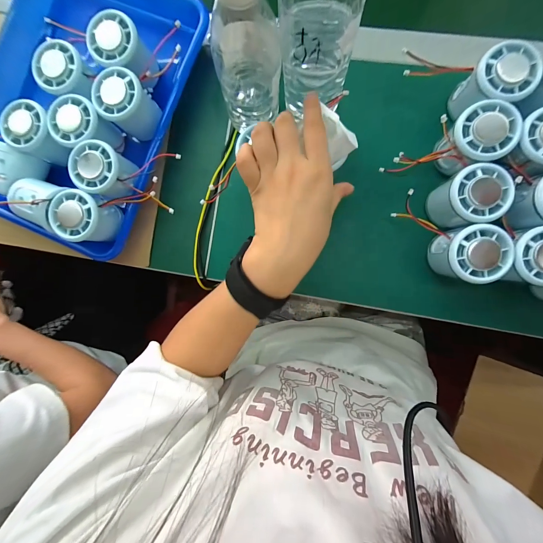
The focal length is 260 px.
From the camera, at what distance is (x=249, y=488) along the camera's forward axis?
0.611 feet

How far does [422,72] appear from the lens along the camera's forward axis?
0.28m

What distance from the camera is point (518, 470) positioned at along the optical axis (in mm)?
365

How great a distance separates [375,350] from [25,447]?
1.428ft

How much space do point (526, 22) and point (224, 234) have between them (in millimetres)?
1513

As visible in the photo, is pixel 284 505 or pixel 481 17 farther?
pixel 481 17

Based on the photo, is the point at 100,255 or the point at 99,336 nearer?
the point at 100,255

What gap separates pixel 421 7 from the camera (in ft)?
4.44

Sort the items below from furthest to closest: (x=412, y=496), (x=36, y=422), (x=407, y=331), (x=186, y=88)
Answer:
(x=407, y=331)
(x=186, y=88)
(x=36, y=422)
(x=412, y=496)

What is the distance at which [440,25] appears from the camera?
4.391 ft

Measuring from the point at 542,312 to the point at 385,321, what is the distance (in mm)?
237

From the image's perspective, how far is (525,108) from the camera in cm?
24.8

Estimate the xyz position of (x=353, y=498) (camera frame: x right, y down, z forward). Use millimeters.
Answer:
(60, 167, 189)

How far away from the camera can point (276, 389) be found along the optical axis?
287 mm

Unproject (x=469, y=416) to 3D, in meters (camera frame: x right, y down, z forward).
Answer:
(0.315, 0.230, 0.408)

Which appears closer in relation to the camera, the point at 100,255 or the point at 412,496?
the point at 412,496

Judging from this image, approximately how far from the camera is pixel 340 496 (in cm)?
19.0

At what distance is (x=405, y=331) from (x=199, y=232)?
0.38 m

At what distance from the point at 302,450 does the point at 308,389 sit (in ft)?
0.27

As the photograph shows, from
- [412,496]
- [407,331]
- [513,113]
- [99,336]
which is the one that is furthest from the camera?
[99,336]

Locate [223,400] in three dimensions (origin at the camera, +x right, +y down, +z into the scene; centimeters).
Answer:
(-5.3, 14.4, 28.7)

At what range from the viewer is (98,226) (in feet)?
0.95

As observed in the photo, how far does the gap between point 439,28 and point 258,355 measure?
1.93m
